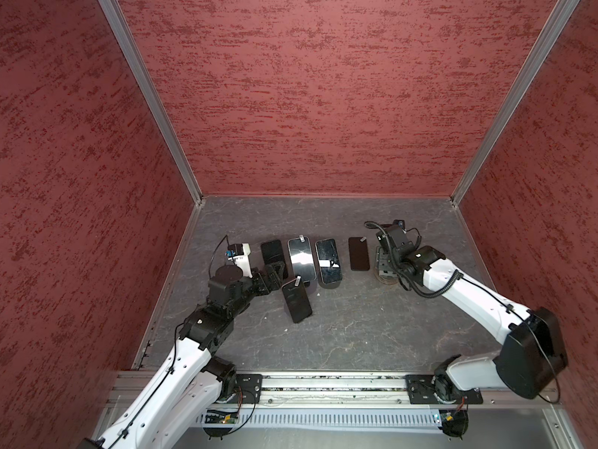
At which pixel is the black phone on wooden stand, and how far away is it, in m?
(272, 253), 0.916 m
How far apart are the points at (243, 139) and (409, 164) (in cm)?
67.3
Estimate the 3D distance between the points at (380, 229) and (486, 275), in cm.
66.5
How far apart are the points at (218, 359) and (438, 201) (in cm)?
106.9
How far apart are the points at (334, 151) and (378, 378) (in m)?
0.794
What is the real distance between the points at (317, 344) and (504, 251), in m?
0.731
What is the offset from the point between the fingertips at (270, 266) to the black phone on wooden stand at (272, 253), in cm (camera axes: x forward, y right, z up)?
14.0, -1.5, 2.3
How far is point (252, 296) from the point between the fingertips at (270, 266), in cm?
12.9
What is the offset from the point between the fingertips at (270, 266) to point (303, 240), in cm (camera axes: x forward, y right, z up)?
13.0, 9.1, 6.8
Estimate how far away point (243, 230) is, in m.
1.113
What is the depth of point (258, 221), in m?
1.148
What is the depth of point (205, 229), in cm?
112.6
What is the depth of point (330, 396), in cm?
74.8
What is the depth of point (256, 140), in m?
1.036
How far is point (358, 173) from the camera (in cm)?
115.9
